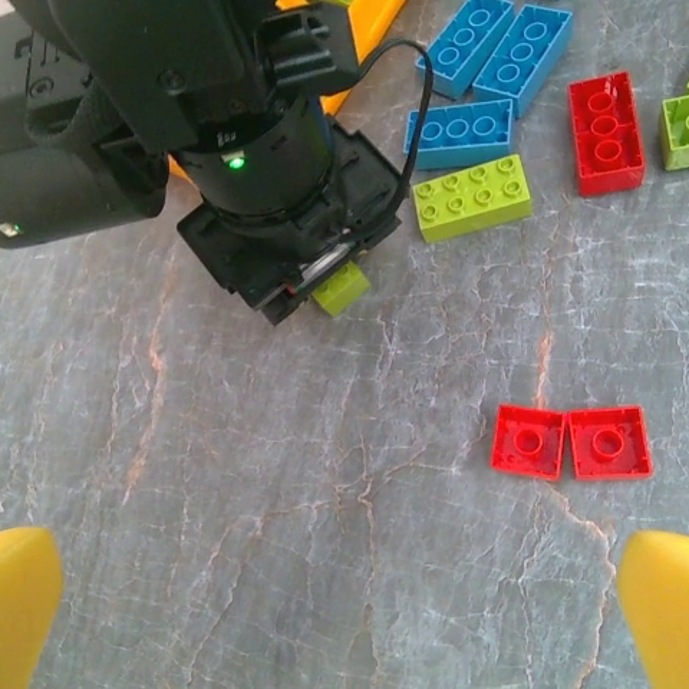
Prompt: Sideways and up-down adjustment to point the claw at the green lego at pixel [472, 200]?
A) 8 centimeters to the left, 1 centimeter up B) 8 centimeters to the right, 1 centimeter up
Response: B)

Prompt: How far away from the fingertips is the small red lego at pixel [530, 434]?
A) 43 centimeters B) 21 centimeters
Response: B)

Prompt: how much distance between gripper fingers and the long red lego at pixel [603, 111]
A) 329 centimeters B) 150 centimeters C) 31 centimeters D) 68 centimeters
Response: C)

Prompt: What advance is still needed to bring the fingertips level with the green lego at pixel [472, 200]?
A) 16 centimeters B) 26 centimeters
Response: B)

